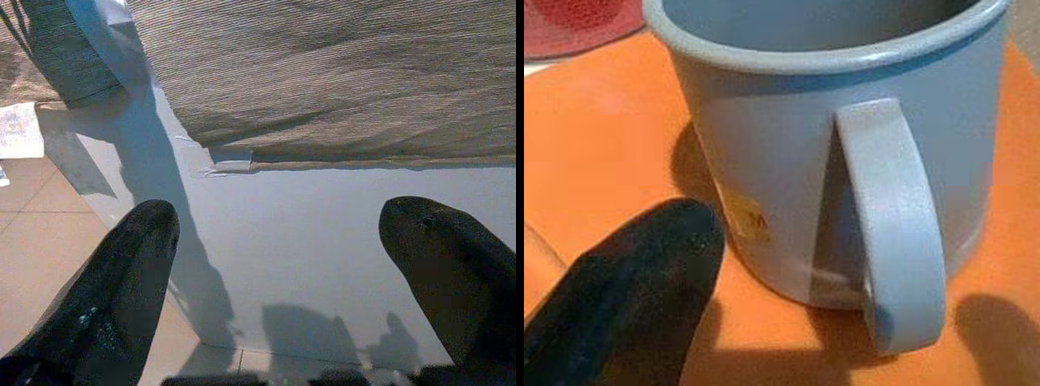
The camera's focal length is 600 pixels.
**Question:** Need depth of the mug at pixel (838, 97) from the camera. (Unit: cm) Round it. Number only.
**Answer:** 11

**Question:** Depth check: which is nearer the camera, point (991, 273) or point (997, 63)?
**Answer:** point (997, 63)

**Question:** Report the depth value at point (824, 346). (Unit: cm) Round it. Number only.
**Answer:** 15

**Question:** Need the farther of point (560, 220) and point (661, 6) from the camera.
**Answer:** point (560, 220)

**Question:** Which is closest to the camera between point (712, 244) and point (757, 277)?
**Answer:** point (712, 244)

